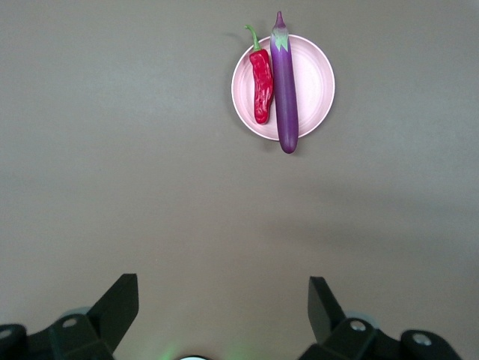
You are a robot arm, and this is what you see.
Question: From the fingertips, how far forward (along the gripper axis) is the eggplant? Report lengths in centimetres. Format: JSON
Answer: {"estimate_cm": 38.1}

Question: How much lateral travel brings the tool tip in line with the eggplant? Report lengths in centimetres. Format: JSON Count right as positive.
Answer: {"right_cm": 8.9}

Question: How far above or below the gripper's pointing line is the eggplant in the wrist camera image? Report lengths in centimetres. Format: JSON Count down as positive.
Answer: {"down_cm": -19.9}

